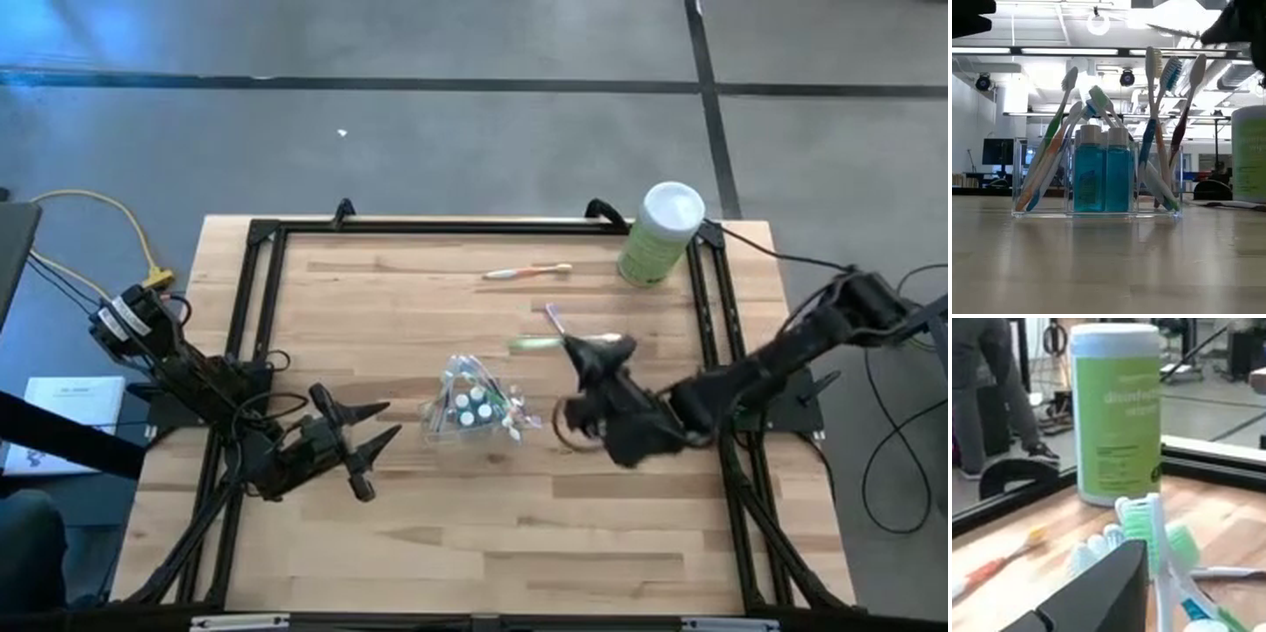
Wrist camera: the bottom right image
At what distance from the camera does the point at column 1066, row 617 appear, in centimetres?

about 7.5cm

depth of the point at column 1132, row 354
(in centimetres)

about 63.4cm

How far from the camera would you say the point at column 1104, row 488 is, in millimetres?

about 688mm

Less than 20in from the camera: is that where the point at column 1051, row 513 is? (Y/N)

N

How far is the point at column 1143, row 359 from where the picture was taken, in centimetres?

about 64.0cm

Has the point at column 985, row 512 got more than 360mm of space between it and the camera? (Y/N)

Y

